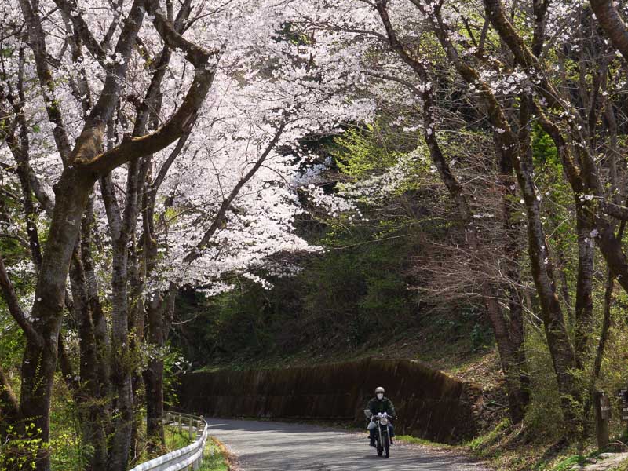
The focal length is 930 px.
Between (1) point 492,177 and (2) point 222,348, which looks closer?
(1) point 492,177

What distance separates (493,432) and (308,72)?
370 inches

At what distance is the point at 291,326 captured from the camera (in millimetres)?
44139

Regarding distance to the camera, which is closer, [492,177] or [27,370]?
[27,370]

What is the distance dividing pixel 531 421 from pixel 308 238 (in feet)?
71.4

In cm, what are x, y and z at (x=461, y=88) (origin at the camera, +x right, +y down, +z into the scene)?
(331, -331, 2100)

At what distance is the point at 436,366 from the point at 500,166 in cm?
1152

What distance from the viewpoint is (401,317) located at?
36.0 m

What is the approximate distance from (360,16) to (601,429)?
1054cm

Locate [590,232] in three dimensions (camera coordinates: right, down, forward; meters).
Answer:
(4.07, -0.04, 13.74)

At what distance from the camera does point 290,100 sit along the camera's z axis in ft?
73.2

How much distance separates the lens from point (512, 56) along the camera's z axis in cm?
1898

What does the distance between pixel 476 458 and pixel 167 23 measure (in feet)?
41.9

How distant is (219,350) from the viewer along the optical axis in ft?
164

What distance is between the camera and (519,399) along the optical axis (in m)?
20.2

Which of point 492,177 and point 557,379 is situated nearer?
point 557,379

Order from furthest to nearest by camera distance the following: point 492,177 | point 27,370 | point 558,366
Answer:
point 492,177 → point 558,366 → point 27,370

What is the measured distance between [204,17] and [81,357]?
23.7ft

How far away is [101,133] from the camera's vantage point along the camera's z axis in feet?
31.6

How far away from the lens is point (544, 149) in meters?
22.7

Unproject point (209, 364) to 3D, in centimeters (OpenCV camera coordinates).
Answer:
(-565, 696, 4999)

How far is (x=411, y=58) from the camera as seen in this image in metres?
18.3

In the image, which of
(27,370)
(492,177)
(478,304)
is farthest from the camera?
(478,304)
